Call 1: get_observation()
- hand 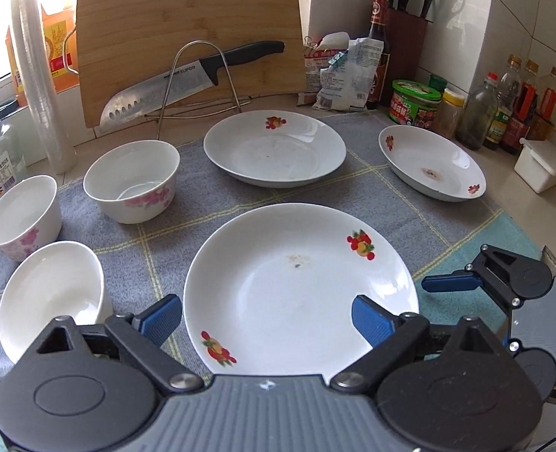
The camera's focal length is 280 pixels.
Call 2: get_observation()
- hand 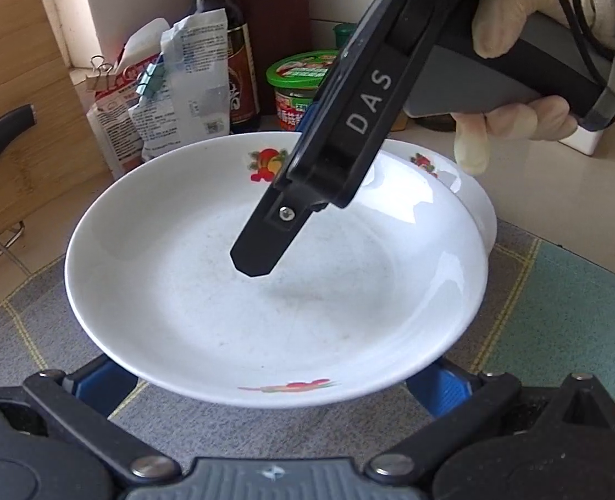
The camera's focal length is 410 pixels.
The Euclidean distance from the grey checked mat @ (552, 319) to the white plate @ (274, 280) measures 21 cm.
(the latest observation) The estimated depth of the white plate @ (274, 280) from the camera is 17 cm.
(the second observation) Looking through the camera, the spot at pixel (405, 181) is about 19 cm away.
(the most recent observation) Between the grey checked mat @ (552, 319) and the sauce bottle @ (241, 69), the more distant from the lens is the sauce bottle.
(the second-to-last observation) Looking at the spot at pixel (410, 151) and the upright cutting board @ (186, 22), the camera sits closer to the upright cutting board @ (186, 22).
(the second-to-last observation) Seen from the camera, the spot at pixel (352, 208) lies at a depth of 31 cm.
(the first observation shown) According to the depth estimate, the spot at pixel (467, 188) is 35 cm from the camera.
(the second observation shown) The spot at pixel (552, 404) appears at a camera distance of 8 cm.
